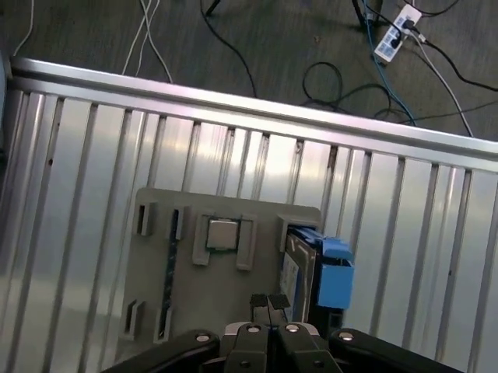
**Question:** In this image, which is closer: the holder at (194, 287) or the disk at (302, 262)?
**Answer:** The disk is closer.

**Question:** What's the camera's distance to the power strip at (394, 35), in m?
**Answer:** It's 1.184 metres away.

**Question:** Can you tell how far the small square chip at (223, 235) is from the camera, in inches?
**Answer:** Looks like 13.1 inches.

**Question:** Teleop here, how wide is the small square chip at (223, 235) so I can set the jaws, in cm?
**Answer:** It measures about 3.1 centimetres.

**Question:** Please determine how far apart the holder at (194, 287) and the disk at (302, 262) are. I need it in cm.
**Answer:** Looks like 16.2 centimetres.

